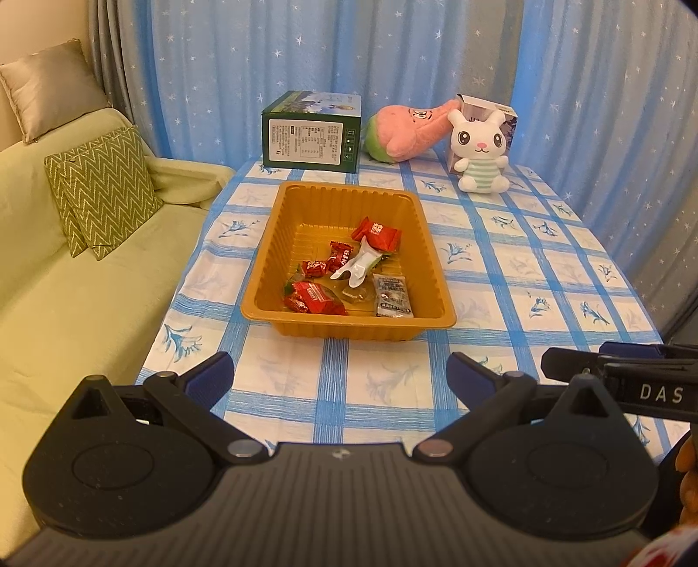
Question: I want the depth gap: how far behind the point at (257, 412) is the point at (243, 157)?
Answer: 0.885 m

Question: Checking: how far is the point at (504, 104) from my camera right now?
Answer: 0.758 m

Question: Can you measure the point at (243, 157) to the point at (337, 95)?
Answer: 0.564 m

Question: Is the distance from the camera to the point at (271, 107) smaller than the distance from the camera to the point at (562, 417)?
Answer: No

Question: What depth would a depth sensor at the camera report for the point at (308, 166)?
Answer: 0.671 m

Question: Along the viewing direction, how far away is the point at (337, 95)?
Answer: 0.755 m

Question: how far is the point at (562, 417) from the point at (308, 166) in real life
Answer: 0.678 m

